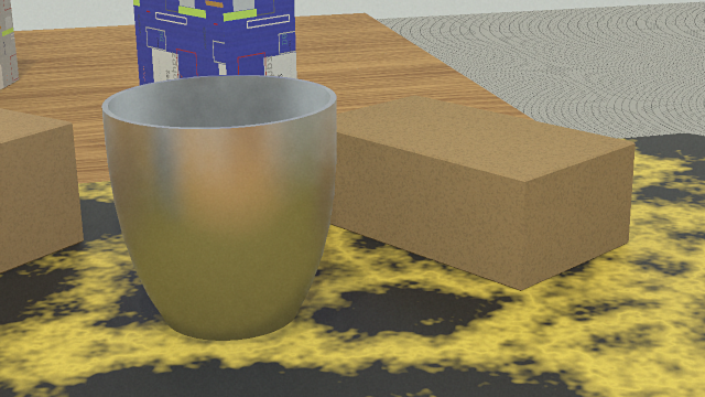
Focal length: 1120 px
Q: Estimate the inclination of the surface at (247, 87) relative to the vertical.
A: about 0 degrees
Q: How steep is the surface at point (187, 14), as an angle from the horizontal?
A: about 90 degrees
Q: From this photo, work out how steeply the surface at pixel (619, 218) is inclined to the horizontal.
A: about 90 degrees
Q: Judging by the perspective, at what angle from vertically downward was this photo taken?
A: about 72 degrees
